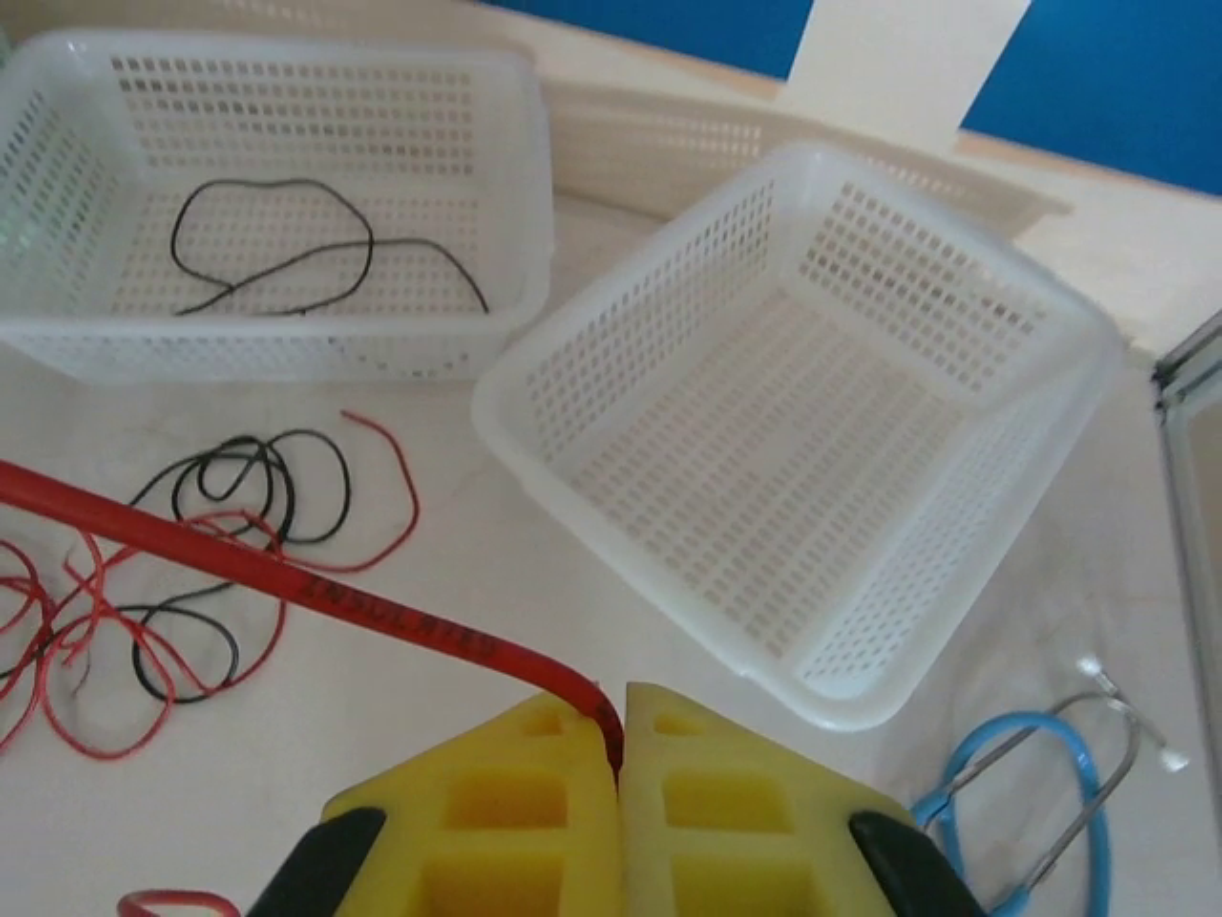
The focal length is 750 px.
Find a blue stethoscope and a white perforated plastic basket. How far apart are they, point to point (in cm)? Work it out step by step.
Blue stethoscope: pixel (1016, 726), depth ≈ 42.4 cm
White perforated plastic basket: pixel (804, 419), depth ≈ 53.0 cm
Gap across the image ≈ 20.3 cm
Depth gap = 53.0 − 42.4 = 10.6 cm
Distance = √(gap across the image² + depth gap²) = √(20.3² + 10.6²) = 22.9 cm
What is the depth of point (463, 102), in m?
0.56
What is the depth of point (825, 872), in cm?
5.7
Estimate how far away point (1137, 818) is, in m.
0.42
